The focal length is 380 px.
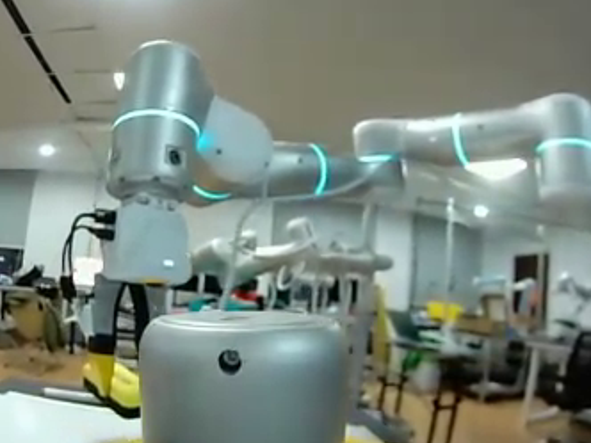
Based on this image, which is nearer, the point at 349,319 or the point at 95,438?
the point at 95,438

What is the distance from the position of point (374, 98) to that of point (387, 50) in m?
0.693

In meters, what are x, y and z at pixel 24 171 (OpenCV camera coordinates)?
(-3.738, -0.863, 4.282)

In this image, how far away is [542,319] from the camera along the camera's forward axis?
4237 mm

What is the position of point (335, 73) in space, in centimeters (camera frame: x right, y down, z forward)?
(33.4, -117.3, 281.8)

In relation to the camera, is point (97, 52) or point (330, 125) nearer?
point (97, 52)

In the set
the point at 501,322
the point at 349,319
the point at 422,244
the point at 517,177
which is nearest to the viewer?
the point at 349,319

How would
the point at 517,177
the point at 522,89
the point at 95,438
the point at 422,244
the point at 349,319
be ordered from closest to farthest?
the point at 95,438, the point at 349,319, the point at 522,89, the point at 517,177, the point at 422,244

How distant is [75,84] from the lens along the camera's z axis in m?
2.786

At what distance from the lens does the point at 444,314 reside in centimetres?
447.1

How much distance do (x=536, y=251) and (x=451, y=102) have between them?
314.6 centimetres

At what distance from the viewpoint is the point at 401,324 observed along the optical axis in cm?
238.1

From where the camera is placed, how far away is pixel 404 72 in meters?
2.656

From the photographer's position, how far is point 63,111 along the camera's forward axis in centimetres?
321.7

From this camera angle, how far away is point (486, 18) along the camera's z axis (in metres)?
1.868

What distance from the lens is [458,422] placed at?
2.626 metres

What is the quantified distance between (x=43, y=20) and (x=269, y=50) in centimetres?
161.9

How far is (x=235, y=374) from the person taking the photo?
6.7 cm

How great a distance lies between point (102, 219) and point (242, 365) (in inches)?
12.85

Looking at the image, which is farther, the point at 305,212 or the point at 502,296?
the point at 305,212

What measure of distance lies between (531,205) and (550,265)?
88.3 cm

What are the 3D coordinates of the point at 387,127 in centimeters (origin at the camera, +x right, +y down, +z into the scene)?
(18.2, -19.0, 71.9)

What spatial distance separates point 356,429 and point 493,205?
502.8 centimetres
